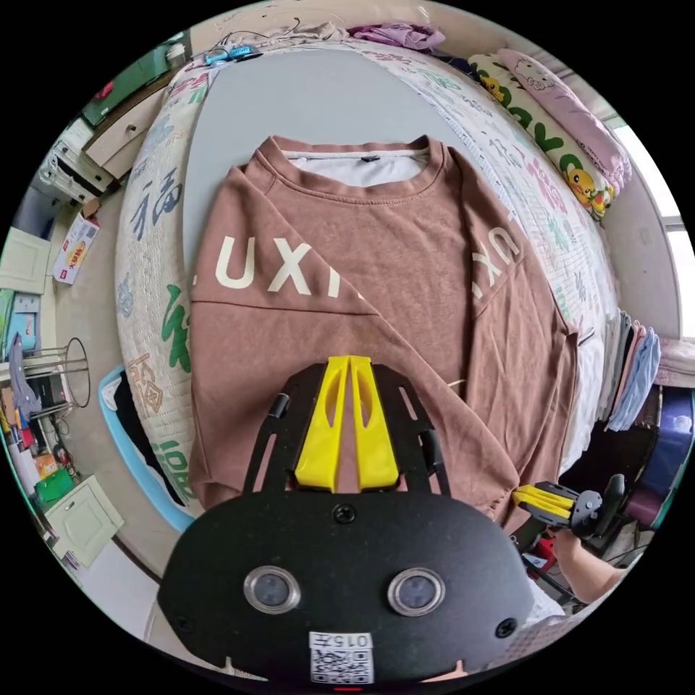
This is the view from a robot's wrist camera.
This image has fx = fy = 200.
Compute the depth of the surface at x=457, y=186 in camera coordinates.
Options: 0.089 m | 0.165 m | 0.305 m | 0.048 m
0.165 m
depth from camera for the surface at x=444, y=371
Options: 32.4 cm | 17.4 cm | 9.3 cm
17.4 cm
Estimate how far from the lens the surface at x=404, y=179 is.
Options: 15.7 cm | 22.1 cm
15.7 cm
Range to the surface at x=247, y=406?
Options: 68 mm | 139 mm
139 mm
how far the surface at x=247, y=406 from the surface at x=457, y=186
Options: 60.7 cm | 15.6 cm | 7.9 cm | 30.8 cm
30.8 cm
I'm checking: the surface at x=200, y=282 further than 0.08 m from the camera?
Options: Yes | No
Yes
